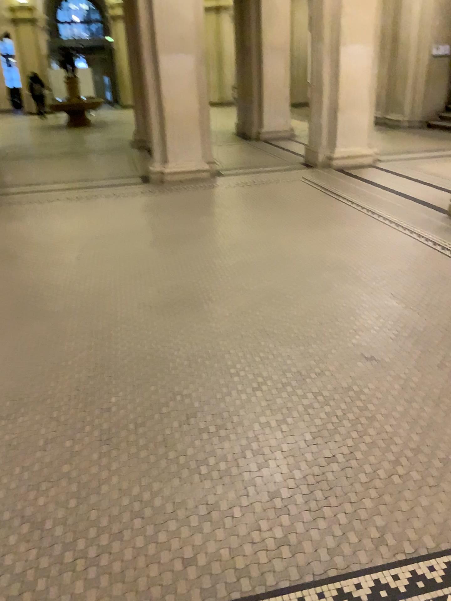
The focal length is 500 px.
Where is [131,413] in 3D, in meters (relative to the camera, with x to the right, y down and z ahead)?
(-0.44, 0.56, 2.37)

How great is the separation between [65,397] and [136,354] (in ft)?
1.58

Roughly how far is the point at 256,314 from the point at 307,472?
141 cm

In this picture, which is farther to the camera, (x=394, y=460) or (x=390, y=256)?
(x=390, y=256)

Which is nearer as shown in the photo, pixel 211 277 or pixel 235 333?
pixel 235 333

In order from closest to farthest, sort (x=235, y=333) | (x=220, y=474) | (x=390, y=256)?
(x=220, y=474) → (x=235, y=333) → (x=390, y=256)

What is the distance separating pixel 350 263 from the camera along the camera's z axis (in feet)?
13.3

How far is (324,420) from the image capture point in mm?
2258

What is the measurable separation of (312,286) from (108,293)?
1.50 meters

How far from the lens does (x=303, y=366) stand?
105 inches

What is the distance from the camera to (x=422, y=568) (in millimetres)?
1565

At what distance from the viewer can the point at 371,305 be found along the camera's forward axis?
331cm

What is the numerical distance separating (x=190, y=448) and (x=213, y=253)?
2.48 m

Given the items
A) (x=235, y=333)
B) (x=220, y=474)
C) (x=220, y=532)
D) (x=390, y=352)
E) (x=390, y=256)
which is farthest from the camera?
(x=390, y=256)

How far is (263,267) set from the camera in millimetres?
4027

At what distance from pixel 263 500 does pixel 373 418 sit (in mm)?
699

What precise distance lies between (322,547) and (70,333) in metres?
2.06

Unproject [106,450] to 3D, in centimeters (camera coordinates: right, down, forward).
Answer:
(-51, 67, 213)

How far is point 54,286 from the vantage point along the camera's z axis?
12.7 feet

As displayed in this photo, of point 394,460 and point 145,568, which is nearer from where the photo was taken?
point 145,568

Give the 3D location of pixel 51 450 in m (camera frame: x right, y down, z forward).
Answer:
(-0.74, 0.68, 2.15)

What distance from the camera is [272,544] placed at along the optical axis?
168cm

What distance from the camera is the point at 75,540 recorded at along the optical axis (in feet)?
5.66
